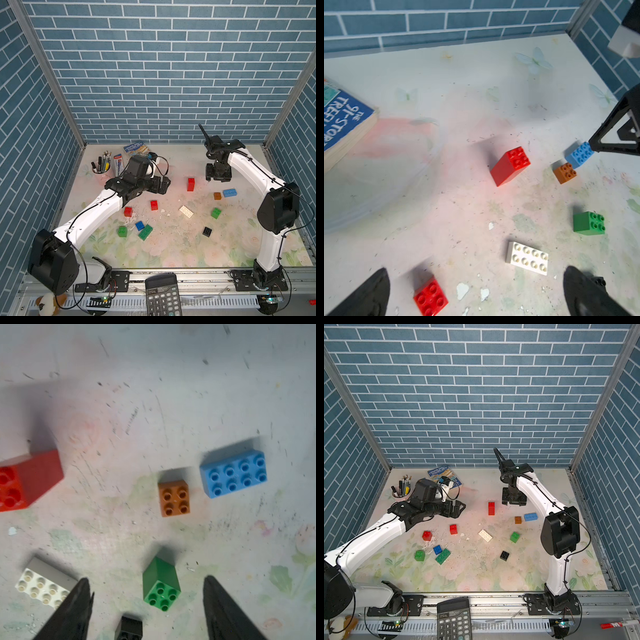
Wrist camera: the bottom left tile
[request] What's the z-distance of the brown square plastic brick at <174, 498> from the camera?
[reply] Approximately 21.3 centimetres
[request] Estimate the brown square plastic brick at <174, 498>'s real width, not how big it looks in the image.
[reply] Approximately 3.2 centimetres
